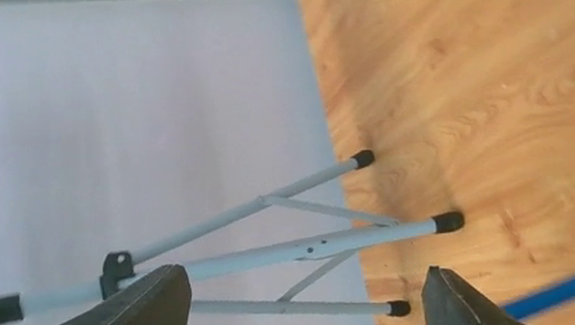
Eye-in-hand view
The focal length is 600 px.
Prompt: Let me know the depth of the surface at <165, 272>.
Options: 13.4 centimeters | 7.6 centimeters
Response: 13.4 centimeters

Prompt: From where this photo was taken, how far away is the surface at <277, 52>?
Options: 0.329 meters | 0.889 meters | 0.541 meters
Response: 0.889 meters

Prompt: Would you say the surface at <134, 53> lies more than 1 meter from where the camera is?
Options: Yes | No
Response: No

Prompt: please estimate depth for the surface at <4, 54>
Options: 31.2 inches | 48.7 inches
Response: 31.2 inches

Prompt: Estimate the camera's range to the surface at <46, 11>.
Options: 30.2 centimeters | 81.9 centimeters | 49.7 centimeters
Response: 81.9 centimeters

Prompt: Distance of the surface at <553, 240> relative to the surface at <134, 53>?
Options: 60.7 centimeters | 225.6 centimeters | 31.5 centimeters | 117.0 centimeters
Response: 60.7 centimeters

